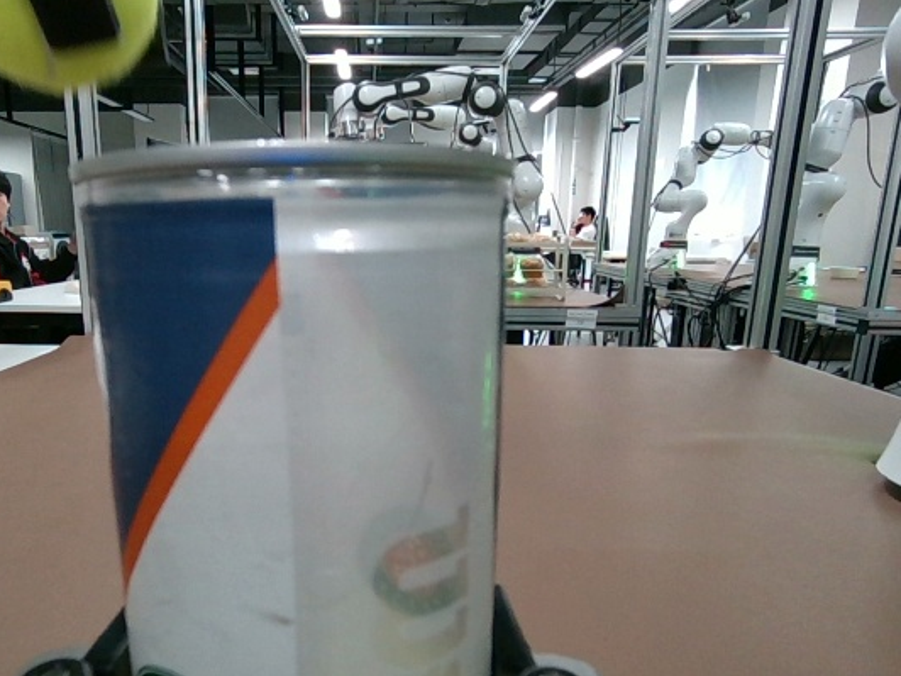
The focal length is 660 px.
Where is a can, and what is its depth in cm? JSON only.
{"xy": [297, 297], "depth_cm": 8.3}
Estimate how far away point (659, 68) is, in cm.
171.9
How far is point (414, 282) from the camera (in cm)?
8.7
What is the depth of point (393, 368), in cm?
8.8
